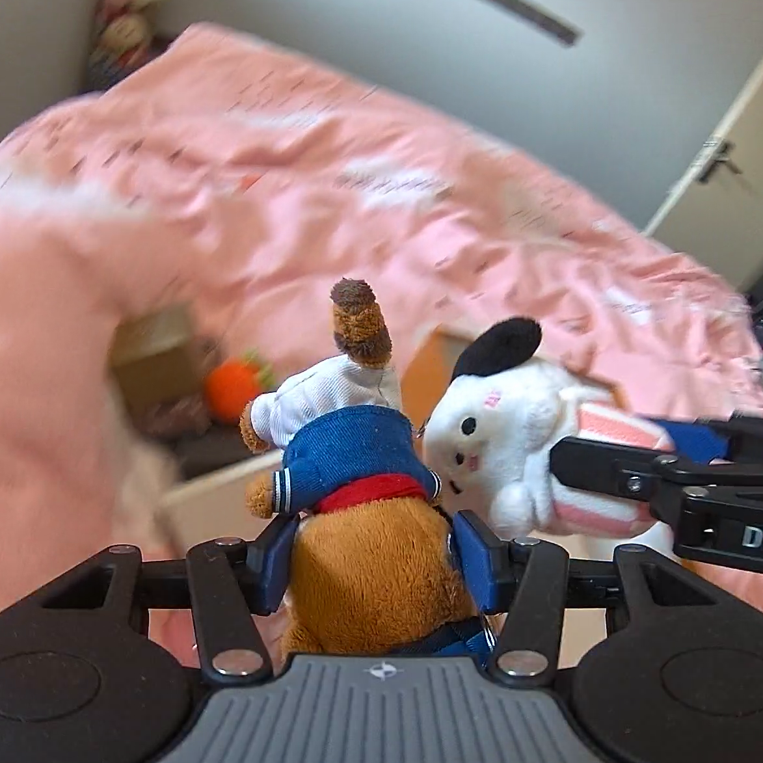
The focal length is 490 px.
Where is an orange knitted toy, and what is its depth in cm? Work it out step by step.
Pixel: (233, 390)
Edge pixels: (210, 413), (253, 361)
Size in pixels = √((253 − 210)² + (413 − 361)²) = 67 px
Real size ≈ 4.7 cm
Depth = focal length × real size / size in pixels = 490 × 4.7 / 67 = 34.4 cm
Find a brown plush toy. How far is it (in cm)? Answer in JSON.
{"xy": [367, 556], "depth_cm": 12.6}
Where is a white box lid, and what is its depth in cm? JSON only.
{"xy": [224, 498], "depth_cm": 28.1}
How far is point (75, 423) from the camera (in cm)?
22.8
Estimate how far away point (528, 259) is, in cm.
74.6
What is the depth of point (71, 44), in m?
1.146
